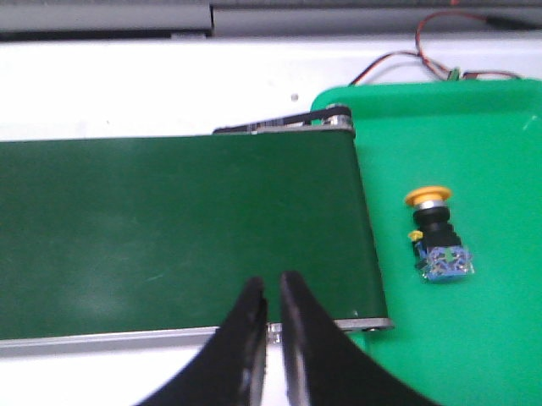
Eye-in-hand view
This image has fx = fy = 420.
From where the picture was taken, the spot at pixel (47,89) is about 16.7 inches away.
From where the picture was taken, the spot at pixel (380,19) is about 18.4 inches away.
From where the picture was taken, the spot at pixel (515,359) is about 12.5 inches away.
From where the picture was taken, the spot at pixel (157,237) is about 11.3 inches away.
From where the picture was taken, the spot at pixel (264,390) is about 12.1 inches away.
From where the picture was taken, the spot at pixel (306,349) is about 3.1 inches away.
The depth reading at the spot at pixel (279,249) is 11.2 inches.
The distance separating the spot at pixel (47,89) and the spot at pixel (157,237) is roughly 9.6 inches.
